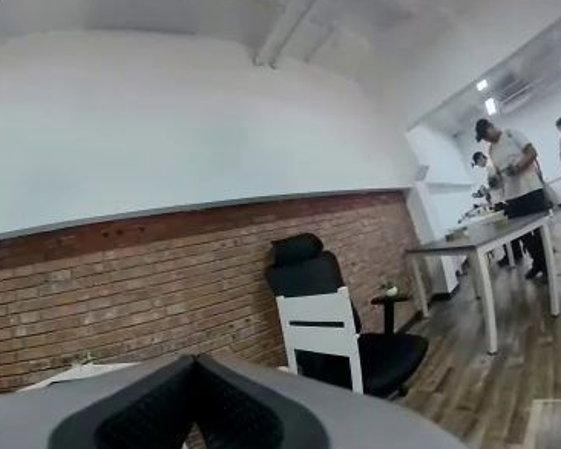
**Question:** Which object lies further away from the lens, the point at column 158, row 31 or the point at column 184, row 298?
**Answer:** The point at column 158, row 31.

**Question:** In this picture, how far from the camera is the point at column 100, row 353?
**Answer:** 73.3 cm.

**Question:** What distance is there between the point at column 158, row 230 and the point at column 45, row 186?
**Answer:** 62.6 cm.

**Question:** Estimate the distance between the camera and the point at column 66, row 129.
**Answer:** 82.0 cm.

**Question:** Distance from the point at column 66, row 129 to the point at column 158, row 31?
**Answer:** 126.3 cm.

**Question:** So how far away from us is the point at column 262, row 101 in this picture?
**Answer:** 173.5 cm.

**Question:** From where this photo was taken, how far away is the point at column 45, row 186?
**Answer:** 69.5 cm.

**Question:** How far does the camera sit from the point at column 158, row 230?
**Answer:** 109.7 cm.

